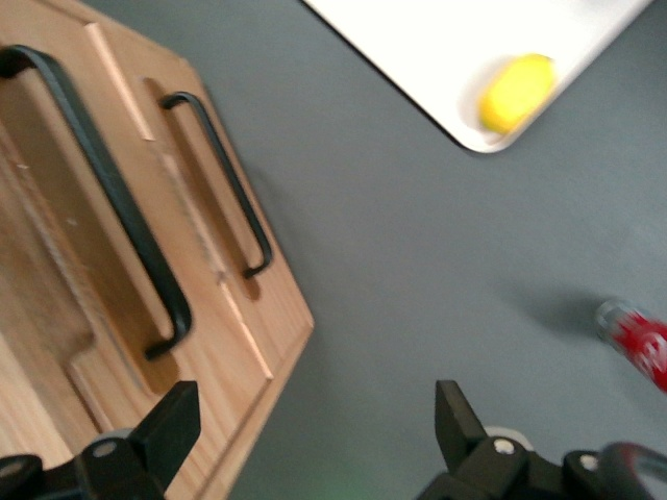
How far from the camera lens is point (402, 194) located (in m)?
0.455

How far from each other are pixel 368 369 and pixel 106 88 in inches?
15.88

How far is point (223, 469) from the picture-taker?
24.0 centimetres

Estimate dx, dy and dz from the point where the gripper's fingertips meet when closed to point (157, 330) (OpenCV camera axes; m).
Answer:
(-0.093, -0.007, 0.073)

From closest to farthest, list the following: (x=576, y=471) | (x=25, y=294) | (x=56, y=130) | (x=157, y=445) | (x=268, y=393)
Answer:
(x=576, y=471) → (x=157, y=445) → (x=25, y=294) → (x=56, y=130) → (x=268, y=393)

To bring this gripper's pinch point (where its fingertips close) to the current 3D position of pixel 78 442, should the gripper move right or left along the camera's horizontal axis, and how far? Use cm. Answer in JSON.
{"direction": "left", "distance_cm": 9.8}

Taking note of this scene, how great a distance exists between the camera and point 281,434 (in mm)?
547

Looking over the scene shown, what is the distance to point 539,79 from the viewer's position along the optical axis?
370 millimetres

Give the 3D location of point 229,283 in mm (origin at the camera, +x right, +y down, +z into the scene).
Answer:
(-90, 28, 332)

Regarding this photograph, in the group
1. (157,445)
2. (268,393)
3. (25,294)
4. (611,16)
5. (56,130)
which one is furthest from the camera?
(611,16)

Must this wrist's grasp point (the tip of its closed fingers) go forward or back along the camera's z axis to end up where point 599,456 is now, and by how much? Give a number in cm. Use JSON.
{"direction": "back", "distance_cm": 6.4}

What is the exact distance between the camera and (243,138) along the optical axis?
46.6 cm

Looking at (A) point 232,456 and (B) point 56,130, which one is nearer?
(B) point 56,130

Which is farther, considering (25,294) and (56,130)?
(56,130)

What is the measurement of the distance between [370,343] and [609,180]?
0.321 m

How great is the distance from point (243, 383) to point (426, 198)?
27.9cm

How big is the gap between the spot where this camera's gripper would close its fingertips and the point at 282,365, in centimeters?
22.5

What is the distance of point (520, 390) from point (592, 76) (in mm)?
358

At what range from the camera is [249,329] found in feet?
1.096

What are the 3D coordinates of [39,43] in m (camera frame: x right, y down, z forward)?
(-0.179, -0.124, 0.238)

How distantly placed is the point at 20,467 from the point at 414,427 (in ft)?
1.608

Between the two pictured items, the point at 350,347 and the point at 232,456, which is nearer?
the point at 232,456

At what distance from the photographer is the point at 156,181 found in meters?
0.298

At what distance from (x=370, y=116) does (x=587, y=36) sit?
22.6 cm

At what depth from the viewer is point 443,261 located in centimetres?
46.5

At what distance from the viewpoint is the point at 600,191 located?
0.425 metres

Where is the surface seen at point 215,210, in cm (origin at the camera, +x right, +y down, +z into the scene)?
(-10.6, -3.4, 34.6)
